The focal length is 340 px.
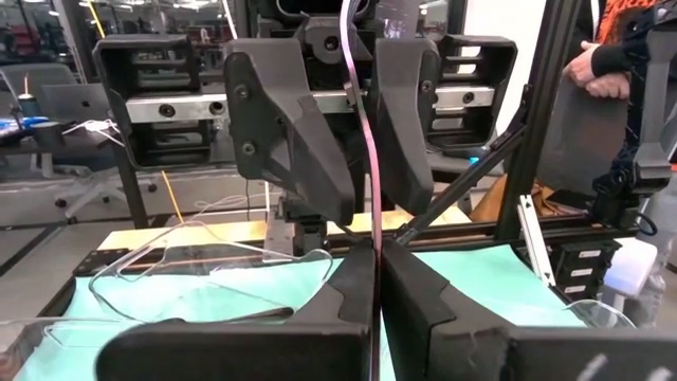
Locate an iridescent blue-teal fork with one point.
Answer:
[376,193]

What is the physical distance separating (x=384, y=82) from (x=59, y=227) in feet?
9.531

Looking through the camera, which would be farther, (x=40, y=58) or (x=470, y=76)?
(x=40, y=58)

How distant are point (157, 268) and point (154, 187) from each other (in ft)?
7.932

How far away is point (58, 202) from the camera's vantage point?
2522 millimetres

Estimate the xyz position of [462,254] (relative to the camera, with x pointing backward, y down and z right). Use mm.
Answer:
(-609, 108, 216)

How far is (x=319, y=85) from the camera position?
155 millimetres

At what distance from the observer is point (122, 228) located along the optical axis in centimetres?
229.5

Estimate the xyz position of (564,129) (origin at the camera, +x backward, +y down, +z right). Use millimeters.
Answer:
(-1107, -209, 726)

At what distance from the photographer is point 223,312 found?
47.9cm

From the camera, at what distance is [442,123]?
0.186 m

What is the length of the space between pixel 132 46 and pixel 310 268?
466 millimetres

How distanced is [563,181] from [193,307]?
3.784 feet

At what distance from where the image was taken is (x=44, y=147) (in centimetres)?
155.3

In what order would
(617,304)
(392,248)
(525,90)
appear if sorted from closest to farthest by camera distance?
(392,248)
(525,90)
(617,304)

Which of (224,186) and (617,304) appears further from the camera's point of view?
(224,186)

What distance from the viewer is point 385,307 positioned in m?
0.090

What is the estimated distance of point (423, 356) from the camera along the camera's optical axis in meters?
0.062
